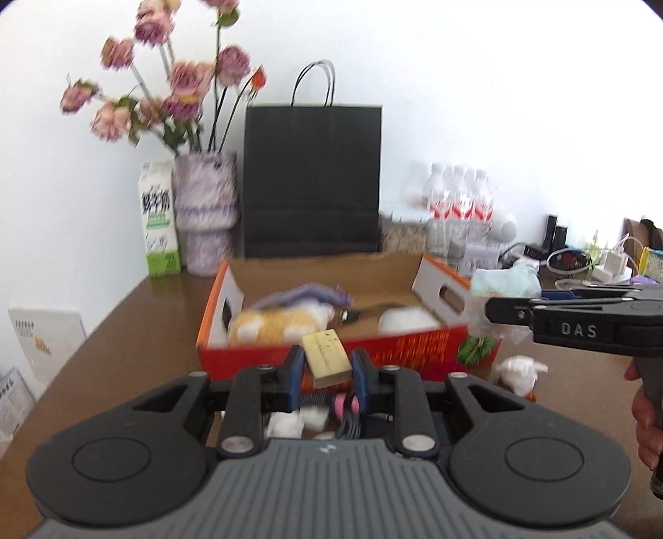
[request] How far is the flowers seen at 185,83 to pixel 236,247? I need it in cm.
[reply] 34.6
[request] What's the camera depth reading for the white wall seen at 476,103? I need it in cm.
[reply] 60.6
[request] Work out whether pixel 214,366 or the flowers seen at 185,83 is the more distant one.
[reply] flowers seen at 185,83
[request] how far apart pixel 214,366 and pixel 422,77
I need it in cm.
[reply] 70.1
[request] Distance from the white wall seen at 476,103 to pixel 297,421? I need it in cm.
[reply] 76.2
